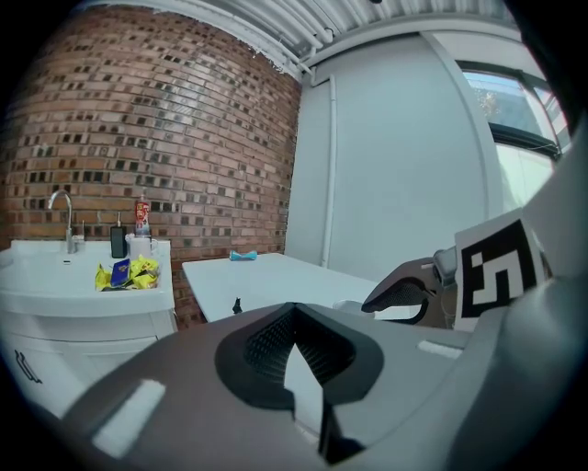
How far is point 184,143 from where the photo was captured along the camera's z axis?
54.4cm

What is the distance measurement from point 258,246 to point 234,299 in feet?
2.23

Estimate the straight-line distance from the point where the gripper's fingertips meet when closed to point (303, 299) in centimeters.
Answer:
31.9

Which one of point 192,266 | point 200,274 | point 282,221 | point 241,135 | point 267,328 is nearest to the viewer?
point 267,328

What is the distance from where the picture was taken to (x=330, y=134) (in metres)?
0.91

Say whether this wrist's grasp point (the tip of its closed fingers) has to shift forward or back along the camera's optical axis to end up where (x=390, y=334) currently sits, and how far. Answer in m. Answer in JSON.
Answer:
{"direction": "back", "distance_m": 0.061}

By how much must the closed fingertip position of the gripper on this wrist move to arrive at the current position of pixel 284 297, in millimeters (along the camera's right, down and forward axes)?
(-37, 137, 285)

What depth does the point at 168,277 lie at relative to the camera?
0.30 meters

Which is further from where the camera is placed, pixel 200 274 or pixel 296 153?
pixel 296 153

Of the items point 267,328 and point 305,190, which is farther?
point 305,190

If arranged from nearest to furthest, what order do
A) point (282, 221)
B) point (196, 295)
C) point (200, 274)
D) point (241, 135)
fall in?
point (196, 295)
point (200, 274)
point (241, 135)
point (282, 221)

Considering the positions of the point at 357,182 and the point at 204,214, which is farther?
the point at 357,182

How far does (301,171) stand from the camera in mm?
1093

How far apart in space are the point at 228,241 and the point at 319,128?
1122 millimetres

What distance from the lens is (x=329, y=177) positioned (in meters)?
0.91

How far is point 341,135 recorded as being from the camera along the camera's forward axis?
846mm

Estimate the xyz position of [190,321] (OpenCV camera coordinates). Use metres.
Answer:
(-0.654, 0.553, 0.671)

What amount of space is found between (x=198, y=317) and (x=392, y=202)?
1.37m

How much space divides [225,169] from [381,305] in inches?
36.74

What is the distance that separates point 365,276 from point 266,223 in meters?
0.77

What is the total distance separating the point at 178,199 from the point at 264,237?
621 mm

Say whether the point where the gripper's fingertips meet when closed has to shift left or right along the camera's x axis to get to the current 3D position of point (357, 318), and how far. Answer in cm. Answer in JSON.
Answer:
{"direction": "right", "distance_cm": 2.9}

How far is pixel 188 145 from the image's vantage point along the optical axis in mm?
565

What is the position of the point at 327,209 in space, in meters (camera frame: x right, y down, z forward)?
(0.227, -0.170, 0.913)

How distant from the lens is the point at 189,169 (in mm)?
599

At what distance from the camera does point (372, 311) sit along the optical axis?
157 mm

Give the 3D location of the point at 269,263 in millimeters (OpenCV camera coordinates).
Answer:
(-128, 154, 715)
